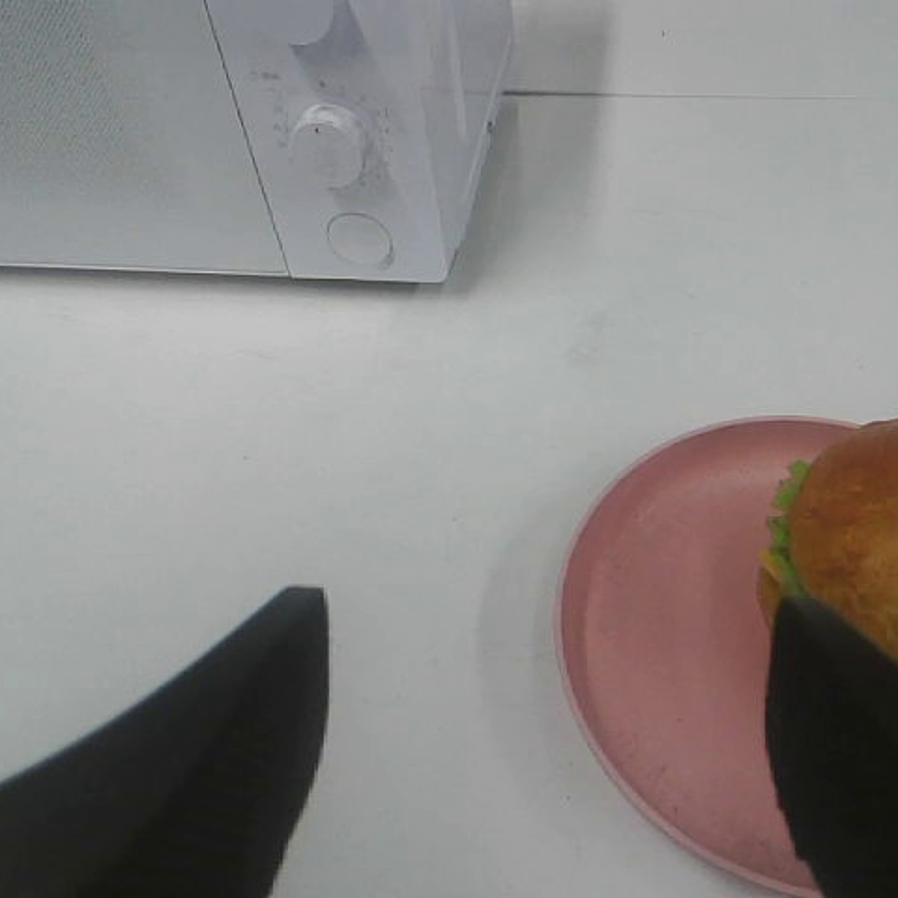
how far in front of the tool tip is the pink plate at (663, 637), along the approach
A: 228 millimeters
B: 150 millimeters
A

how far in front of the tool tip is the round button at (360, 238), along the approach
A: 99 millimeters
B: 859 millimeters
C: 417 millimeters
D: 203 millimeters
C

how far in front of the tool tip is the microwave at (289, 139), along the approach
A: 1085 millimeters
B: 1802 millimeters
C: 393 millimeters
D: 653 millimeters
C

In the wrist-mounted camera's frame, is an up or a down shift needed to point at the microwave?
A: down
B: up
B

